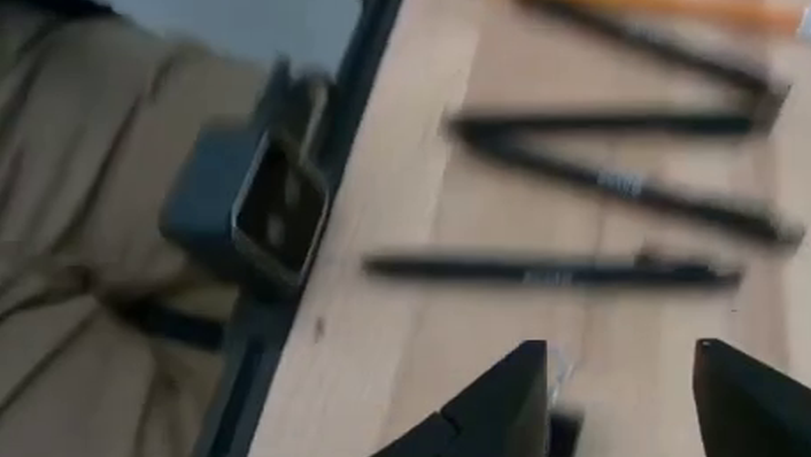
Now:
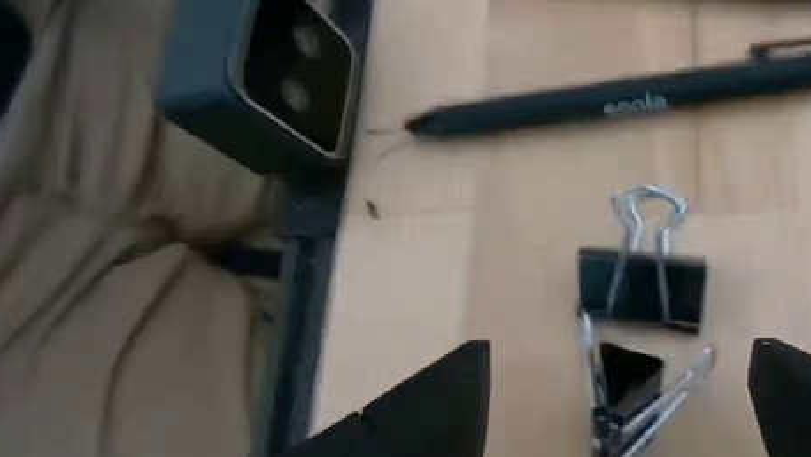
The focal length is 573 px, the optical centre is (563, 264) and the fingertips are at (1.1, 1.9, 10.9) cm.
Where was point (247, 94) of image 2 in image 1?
[240, 228]
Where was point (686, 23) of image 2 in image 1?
[595, 219]
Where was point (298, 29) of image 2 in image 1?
[287, 179]
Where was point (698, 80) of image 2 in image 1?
[596, 266]
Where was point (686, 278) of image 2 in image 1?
[564, 426]
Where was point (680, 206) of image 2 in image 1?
[569, 365]
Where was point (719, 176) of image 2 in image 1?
[601, 344]
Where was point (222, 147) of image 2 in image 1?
[203, 263]
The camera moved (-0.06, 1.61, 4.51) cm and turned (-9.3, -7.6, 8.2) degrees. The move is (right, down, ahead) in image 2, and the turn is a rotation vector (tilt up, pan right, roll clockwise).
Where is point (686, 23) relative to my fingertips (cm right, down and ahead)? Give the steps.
In image 1: (595, 219)
Lens distortion: small
Without the rotation = (595, 219) rotated by (9.3, 7.6, -8.2) degrees = (660, 112)
Shift in y = 112 - 23 = 89 px
Pixels from centre = 112 - 264 = -152 px
Depth = (focal length * move down - pixels from centre * move ahead) / shift = (573 * 1.61 - (-152) * 4.51) / 89 = (922.53 - (-685.52)) / 89 = 1608.05 / 89 = 18.1 cm
Right of the camera = (x - centre x) * depth / focal length = (686 - 563) * 18.1 / 573 = 3.9 cm
Down from the camera = (y - centre y) * depth / focal length = (23 - 264) * 18.1 / 573 = -7.6 cm
Offset = (right, down, depth) - fingertips = (3.9, -7.6, 18.1) - (1.1, 1.9, 10.9) = (2.8, -9.5, 7.2) cm
Would closing now pinch that exact spot? no
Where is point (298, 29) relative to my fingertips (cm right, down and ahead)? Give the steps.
In image 1: (287, 179)
Lens distortion: small
Without the rotation = (287, 179) rotated by (9.3, 7.6, -8.2) degrees = (353, 123)
Shift in y = 123 - 29 = 94 px
Pixels from centre = 123 - 264 = -141 px
Depth = (focal length * move down - pixels from centre * move ahead) / shift = (573 * 1.61 - (-141) * 4.51) / 94 = (922.53 - (-635.91)) / 94 = 1558.44 / 94 = 16.6 cm
Right of the camera: about -7.8 cm
Down from the camera: about -6.9 cm
Offset = (right, down, depth) - fingertips = (-7.8, -6.9, 16.6) - (1.1, 1.9, 10.9) = (-8.9, -8.8, 5.7) cm
Would closing now pinch that exact spot? no
